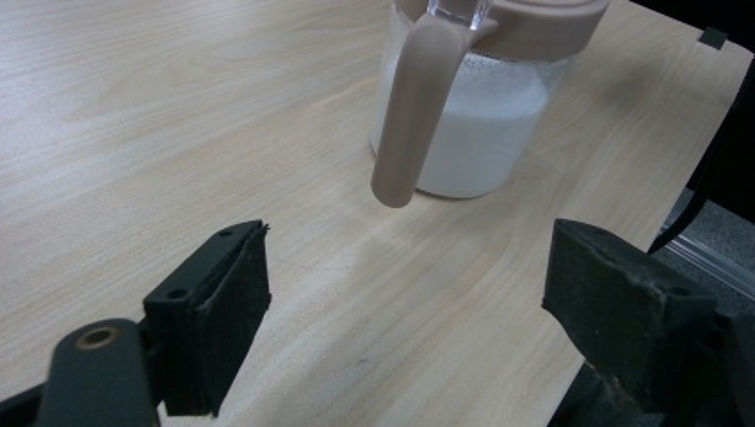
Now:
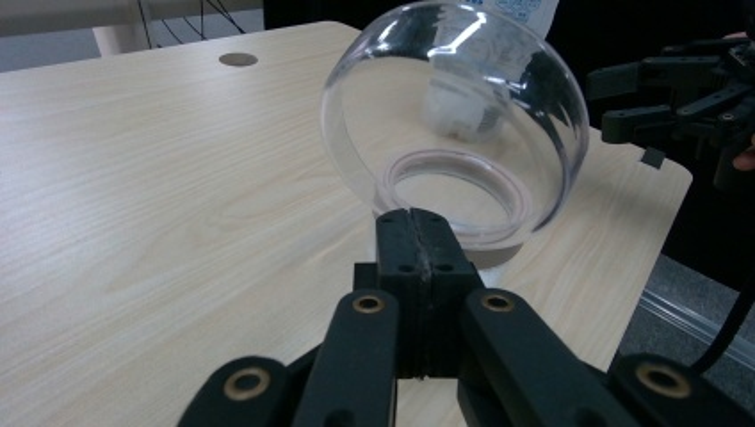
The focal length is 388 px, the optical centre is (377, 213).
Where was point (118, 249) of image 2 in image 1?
[83, 81]
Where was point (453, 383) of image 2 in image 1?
[480, 233]
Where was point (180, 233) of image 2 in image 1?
[159, 71]
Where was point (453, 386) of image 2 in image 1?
[480, 236]
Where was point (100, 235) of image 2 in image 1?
[61, 65]
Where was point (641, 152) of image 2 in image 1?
[699, 32]
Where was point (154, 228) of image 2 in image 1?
[127, 63]
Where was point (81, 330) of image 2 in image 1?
[36, 154]
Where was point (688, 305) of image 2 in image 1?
[700, 237]
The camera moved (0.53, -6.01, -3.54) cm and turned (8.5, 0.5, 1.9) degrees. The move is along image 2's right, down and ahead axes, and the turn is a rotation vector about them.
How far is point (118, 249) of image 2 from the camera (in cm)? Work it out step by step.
In image 1: (83, 81)
Lens distortion: small
Corrected for the turn = (83, 81) rotated by (-8.5, -0.5, -1.9) degrees = (85, 151)
Parallax in y = 151 − 249 = -98 px
Pixels from centre = 151 − 213 = -62 px
Depth = (focal length × move down − pixels from centre × move ahead) / parallax = (388 × (-6.01) − (-62) × (-3.54)) / (-98) = (-2331.88 − 219.48) / (-98) = -2551.36 / (-98) = 26.0 cm
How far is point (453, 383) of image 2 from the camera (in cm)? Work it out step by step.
In image 1: (480, 233)
Lens distortion: small
Corrected for the turn = (480, 233) rotated by (-8.5, -0.5, -1.9) degrees = (480, 288)
Parallax in y = 288 − 383 = -95 px
Pixels from centre = 288 − 213 = 75 px
Depth = (focal length × move down − pixels from centre × move ahead) / parallax = (388 × (-6.01) − 75 × (-3.54)) / (-95) = (-2331.88 − (-265.5)) / (-95) = -2066.38 / (-95) = 21.8 cm
